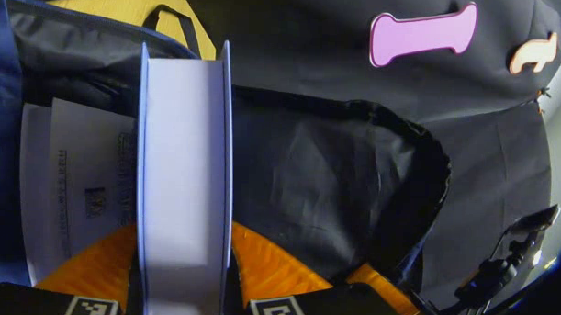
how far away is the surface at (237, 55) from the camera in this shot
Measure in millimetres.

645

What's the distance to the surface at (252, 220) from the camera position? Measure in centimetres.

22.2

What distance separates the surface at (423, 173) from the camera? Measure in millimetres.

235

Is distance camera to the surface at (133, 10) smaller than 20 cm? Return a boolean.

false

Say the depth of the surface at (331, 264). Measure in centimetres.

23.4

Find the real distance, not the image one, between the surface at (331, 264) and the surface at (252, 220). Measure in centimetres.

8.5

